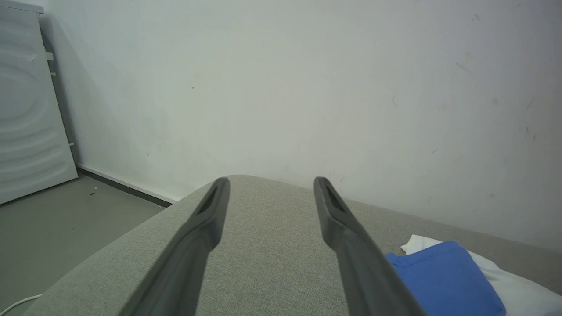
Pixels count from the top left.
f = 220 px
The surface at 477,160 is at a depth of 19.2 inches.
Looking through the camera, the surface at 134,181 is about 43.0 inches away.
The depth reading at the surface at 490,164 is 18.8 inches.
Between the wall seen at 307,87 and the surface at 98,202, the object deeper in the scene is the surface at 98,202.
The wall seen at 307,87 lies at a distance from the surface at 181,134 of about 21.1 inches.
